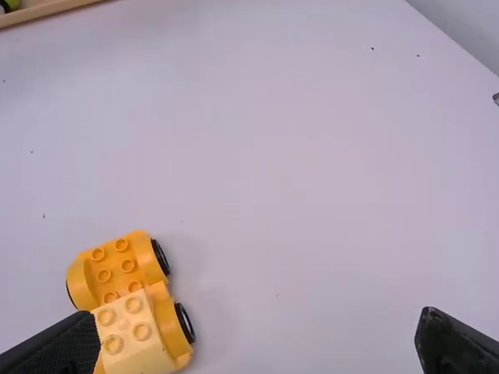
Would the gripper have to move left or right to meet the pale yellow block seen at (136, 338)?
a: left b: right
a

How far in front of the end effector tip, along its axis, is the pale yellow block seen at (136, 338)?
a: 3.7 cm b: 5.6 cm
b

